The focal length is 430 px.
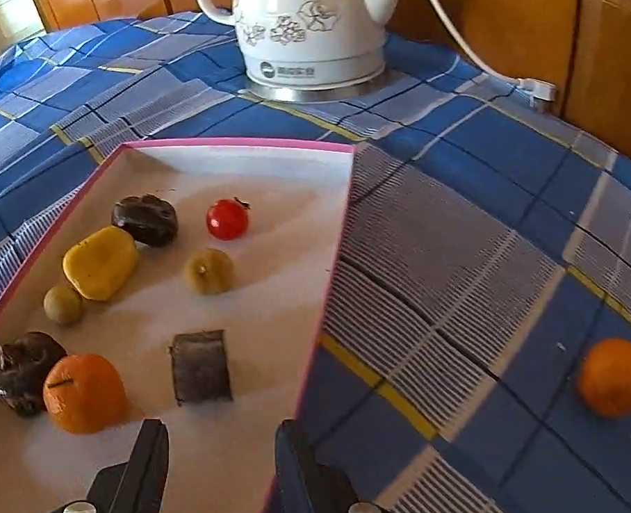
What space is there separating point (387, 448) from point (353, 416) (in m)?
0.022

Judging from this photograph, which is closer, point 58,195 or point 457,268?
point 457,268

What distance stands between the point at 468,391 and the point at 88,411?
17.8 cm

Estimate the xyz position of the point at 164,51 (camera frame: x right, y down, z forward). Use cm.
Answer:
(-21.1, -32.3, 57.3)

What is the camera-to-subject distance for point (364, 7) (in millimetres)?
343

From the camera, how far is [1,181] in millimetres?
346

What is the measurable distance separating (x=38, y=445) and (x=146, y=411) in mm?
64

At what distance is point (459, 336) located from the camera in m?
0.216

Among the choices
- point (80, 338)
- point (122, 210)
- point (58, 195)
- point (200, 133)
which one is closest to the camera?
point (80, 338)

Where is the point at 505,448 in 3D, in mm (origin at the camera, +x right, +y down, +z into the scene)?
(95, 84, 174)

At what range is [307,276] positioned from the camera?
0.780 feet

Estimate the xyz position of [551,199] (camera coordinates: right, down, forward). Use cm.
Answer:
(18.4, -4.9, 29.3)

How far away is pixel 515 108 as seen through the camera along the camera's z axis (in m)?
0.386

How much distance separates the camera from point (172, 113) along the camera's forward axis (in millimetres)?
397

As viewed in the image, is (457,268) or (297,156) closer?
(457,268)

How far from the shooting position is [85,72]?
570 millimetres

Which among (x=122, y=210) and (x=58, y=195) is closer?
(x=122, y=210)

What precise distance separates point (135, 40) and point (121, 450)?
711 mm

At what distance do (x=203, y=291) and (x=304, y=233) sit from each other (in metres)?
0.074

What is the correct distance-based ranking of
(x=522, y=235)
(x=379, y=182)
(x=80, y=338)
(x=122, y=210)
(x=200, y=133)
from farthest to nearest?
1. (x=200, y=133)
2. (x=379, y=182)
3. (x=522, y=235)
4. (x=122, y=210)
5. (x=80, y=338)

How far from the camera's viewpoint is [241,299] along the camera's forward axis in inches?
9.00

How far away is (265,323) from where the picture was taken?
0.713 feet

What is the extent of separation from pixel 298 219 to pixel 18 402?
0.642 feet
